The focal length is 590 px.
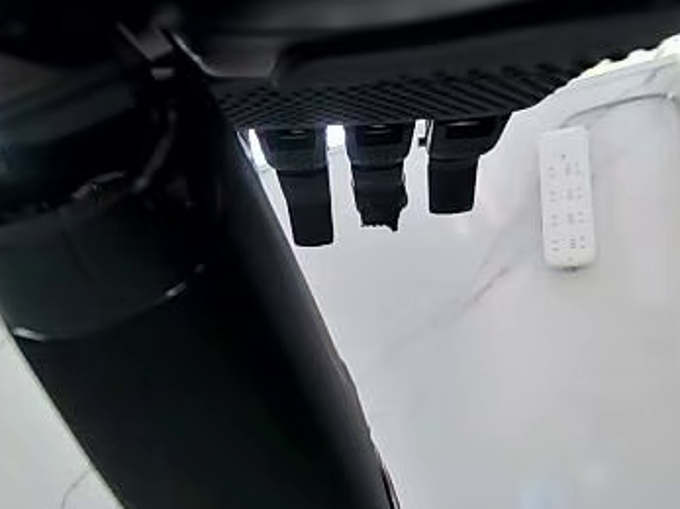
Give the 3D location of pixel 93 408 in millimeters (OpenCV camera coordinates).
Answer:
(-27, 17, 63)

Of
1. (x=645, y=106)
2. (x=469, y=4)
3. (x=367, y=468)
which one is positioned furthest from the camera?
(x=645, y=106)

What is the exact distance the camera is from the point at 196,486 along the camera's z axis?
0.224 ft

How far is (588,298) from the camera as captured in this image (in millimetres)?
820

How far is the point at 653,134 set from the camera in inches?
33.21

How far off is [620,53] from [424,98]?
0.022 meters

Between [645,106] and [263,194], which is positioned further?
[645,106]

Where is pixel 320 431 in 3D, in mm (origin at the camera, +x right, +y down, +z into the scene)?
(-3, 22, 72)

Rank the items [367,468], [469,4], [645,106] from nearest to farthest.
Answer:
[469,4], [367,468], [645,106]

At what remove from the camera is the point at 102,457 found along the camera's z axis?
6.6cm

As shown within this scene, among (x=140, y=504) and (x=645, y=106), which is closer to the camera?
(x=140, y=504)

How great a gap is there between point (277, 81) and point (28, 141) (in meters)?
0.025

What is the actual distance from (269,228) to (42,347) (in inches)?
1.08

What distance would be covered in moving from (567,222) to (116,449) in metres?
0.847

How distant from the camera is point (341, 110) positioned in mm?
77

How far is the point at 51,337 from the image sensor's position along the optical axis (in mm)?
60

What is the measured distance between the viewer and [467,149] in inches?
5.99

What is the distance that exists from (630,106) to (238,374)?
93.1 cm

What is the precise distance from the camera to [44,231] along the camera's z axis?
0.179ft

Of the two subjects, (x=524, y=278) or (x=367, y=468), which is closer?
(x=367, y=468)

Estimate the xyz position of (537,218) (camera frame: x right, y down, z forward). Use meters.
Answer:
(0.286, -0.051, 0.879)

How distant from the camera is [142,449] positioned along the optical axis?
6.6cm

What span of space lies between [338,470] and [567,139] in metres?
0.879
